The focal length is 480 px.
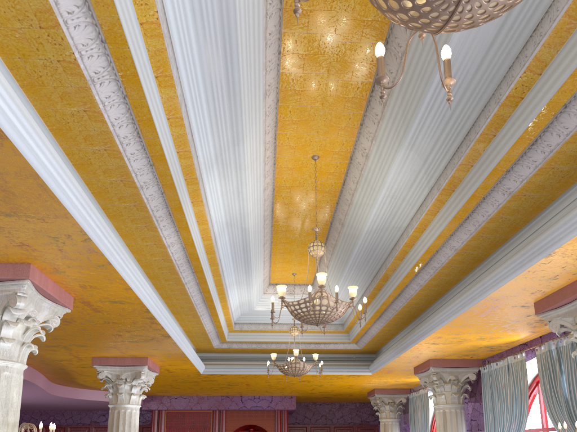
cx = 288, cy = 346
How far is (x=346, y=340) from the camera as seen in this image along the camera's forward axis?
36.0 feet

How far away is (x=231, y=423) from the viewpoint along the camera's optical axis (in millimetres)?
16026

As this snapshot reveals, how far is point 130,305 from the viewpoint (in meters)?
5.85

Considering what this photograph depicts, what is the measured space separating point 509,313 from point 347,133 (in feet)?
10.1

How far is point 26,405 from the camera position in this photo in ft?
51.1

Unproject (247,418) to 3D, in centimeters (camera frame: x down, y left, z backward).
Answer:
(245, 136, -1609)

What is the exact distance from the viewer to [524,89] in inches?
139

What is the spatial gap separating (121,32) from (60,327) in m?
4.93

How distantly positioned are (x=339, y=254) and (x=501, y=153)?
398 cm

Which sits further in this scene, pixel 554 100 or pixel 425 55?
pixel 425 55

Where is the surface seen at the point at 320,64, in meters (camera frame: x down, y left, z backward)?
(-2.55, -0.29, -4.38)

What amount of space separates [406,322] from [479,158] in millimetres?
4703

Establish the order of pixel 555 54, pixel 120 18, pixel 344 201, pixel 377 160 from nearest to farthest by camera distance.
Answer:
1. pixel 120 18
2. pixel 555 54
3. pixel 377 160
4. pixel 344 201

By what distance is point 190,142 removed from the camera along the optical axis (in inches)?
165

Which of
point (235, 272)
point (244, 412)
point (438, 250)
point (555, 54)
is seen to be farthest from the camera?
point (244, 412)

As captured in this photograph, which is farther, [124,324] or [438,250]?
[124,324]

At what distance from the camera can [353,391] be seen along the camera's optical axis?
580 inches

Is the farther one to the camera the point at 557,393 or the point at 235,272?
the point at 235,272

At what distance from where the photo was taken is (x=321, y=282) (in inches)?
196

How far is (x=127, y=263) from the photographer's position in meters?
4.78

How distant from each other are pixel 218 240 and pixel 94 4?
395cm

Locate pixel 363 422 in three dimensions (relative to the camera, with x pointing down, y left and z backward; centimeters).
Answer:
(290, -284, -1821)

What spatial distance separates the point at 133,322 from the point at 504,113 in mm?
5015
